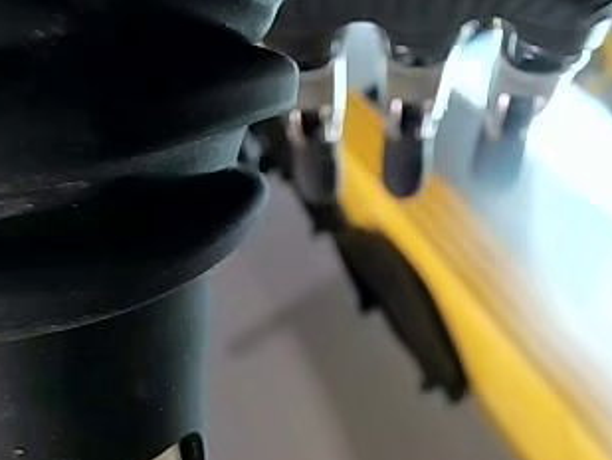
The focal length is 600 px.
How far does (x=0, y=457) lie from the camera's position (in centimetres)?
6.9

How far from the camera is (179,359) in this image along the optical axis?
77mm

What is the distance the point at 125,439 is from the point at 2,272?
0.094 feet

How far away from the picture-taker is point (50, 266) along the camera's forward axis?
0.057 metres

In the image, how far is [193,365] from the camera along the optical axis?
8.2 centimetres

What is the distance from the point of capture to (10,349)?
62 mm

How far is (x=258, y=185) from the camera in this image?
75 millimetres

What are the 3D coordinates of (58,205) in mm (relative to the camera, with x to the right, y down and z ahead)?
(-24, -2, 59)

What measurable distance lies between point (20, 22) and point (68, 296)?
0.080 ft

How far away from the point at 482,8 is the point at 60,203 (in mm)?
95

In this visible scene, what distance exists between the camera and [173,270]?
6.3 centimetres

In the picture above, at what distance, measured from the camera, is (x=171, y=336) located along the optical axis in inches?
2.90

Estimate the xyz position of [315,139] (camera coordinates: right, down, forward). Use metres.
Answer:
(0.003, -0.027, 0.183)

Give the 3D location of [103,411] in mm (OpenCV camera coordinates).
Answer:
(-24, 21, 70)

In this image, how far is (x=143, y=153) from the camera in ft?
0.193

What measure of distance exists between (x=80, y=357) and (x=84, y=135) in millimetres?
27
